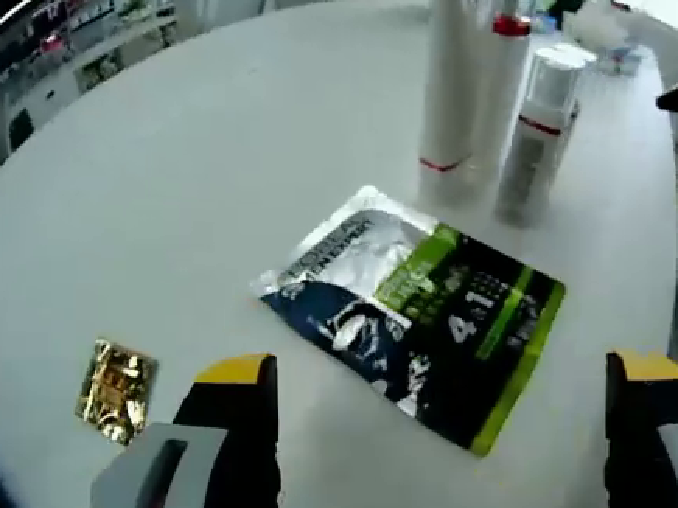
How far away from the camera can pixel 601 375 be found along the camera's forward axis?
0.435ft

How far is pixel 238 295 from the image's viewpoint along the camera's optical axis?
0.203 metres

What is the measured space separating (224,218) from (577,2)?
3.997 ft

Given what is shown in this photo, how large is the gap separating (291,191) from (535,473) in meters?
0.249

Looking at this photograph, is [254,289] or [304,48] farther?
[304,48]

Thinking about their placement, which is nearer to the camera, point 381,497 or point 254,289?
point 381,497

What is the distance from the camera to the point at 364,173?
26.4 cm

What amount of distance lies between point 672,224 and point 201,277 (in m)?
0.395

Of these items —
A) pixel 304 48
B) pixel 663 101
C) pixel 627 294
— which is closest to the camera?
pixel 663 101

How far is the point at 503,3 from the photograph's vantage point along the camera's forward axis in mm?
148

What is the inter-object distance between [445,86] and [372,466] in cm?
20.4

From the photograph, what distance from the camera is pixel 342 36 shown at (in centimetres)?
57.0

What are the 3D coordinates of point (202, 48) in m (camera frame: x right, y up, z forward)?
(-0.379, 0.477, 0.658)

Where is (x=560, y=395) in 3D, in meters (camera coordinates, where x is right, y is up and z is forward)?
(0.109, -0.080, 0.134)

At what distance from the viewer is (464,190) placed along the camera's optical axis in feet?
0.739

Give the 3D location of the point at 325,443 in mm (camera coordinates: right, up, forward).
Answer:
(-12, -92, 143)

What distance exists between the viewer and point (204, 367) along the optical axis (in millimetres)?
174

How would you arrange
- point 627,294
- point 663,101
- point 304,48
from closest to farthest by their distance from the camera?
point 663,101 → point 627,294 → point 304,48

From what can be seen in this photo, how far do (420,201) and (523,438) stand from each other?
17.6 centimetres

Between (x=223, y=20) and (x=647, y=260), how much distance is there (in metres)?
1.259

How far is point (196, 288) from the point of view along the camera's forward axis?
0.210 meters

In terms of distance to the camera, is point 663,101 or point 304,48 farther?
point 304,48

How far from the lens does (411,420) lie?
14.4 centimetres
